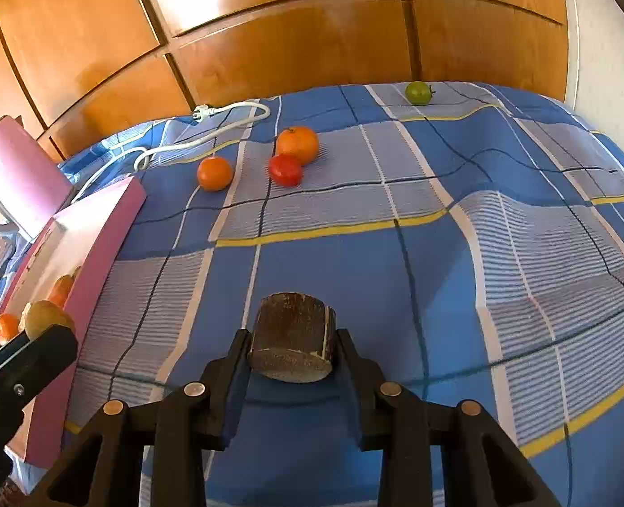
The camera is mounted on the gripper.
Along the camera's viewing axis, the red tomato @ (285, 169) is twenty-two centimetres out.
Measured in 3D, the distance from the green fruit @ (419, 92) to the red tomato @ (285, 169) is twenty-one centimetres.
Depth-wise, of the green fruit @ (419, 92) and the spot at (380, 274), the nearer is the spot at (380, 274).
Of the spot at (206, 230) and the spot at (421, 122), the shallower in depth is the spot at (206, 230).
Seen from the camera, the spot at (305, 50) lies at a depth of thirty-five centimetres.
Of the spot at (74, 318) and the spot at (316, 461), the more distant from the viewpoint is the spot at (74, 318).
